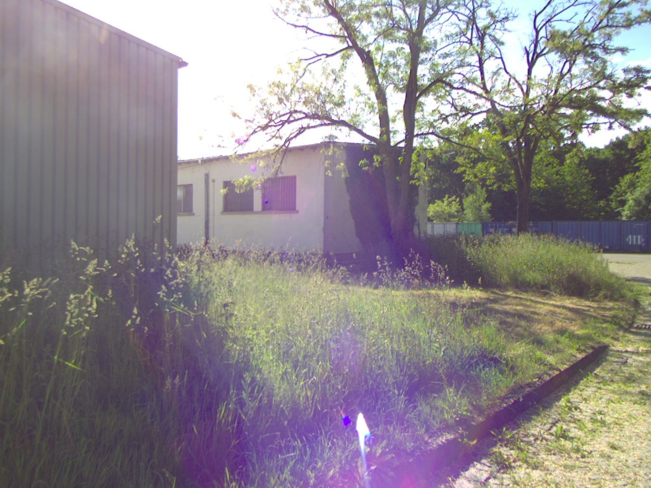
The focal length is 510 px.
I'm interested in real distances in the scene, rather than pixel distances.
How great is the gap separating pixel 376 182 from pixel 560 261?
366 inches

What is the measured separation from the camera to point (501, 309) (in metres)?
9.62

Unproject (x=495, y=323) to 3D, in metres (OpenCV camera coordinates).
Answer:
(2.76, 1.25, 8.78)

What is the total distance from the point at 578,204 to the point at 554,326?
71568mm

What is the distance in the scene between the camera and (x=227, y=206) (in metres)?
22.2

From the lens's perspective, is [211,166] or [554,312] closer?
[554,312]

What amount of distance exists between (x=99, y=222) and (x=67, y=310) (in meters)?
3.57

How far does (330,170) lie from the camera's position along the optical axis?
52.2 feet

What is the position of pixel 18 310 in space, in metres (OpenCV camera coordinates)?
(-2.44, 0.51, 3.87)

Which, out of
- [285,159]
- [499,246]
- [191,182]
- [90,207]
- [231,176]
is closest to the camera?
[90,207]

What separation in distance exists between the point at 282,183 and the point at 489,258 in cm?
855

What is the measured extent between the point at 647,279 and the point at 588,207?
53.6 metres

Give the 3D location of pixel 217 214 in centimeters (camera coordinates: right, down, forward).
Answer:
(-480, -125, 2232)

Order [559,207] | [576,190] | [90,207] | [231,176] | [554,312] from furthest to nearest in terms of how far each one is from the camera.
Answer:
[559,207] → [576,190] → [231,176] → [554,312] → [90,207]

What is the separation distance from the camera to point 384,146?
721 inches

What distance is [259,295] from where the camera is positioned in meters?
5.77

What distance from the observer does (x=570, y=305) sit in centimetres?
1103

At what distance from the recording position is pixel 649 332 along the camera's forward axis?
9.03 m

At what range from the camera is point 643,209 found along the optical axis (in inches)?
2187

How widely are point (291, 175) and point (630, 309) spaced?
12330mm

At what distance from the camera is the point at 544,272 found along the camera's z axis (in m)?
14.4

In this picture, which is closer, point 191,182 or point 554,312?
point 554,312

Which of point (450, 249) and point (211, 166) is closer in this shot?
point (450, 249)
